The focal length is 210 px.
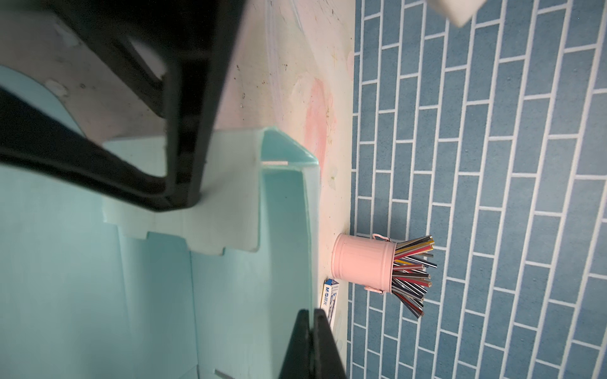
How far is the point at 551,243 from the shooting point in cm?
39.2

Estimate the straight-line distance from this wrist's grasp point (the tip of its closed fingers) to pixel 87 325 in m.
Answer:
0.109

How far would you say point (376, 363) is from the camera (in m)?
0.601

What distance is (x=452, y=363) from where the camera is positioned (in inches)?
19.93

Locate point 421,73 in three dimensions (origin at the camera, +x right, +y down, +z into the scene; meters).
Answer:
(0.234, -0.244, 0.445)

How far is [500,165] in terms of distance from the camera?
408 mm

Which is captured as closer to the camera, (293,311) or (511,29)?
(293,311)

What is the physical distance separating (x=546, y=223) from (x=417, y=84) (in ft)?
1.124

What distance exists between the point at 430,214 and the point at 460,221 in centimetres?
5.7

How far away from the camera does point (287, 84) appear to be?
257 mm

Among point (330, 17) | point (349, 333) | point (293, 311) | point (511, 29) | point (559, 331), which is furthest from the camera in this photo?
point (349, 333)

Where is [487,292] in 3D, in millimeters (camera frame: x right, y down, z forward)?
(378, 186, 450)

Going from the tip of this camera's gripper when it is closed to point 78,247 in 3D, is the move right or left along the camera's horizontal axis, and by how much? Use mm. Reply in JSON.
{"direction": "left", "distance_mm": 108}

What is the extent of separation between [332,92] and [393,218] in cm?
30.5

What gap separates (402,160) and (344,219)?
0.181 metres

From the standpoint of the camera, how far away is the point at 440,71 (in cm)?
42.9

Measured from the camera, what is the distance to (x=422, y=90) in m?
0.448

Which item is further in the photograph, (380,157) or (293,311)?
(380,157)

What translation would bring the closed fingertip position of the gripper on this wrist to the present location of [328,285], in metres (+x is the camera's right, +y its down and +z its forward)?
(0.039, 0.101, 0.304)

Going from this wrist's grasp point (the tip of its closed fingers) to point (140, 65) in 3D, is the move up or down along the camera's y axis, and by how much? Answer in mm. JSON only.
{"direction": "up", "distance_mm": 98}

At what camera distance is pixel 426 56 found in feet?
1.431

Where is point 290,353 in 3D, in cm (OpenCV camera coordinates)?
(-0.6, 4.7, 6.9)

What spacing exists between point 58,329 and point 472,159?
22.24 inches

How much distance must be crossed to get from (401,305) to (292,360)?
570 mm

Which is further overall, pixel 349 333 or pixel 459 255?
pixel 349 333

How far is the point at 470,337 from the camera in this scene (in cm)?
47.9

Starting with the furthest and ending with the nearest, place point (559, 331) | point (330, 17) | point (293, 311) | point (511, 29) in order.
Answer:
1. point (559, 331)
2. point (511, 29)
3. point (330, 17)
4. point (293, 311)
